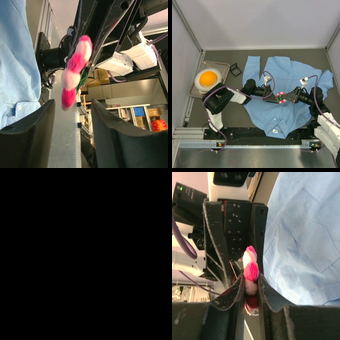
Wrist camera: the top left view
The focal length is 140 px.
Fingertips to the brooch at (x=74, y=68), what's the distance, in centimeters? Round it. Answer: The gap from the gripper tips to the brooch at (x=74, y=68) is around 6 centimeters.
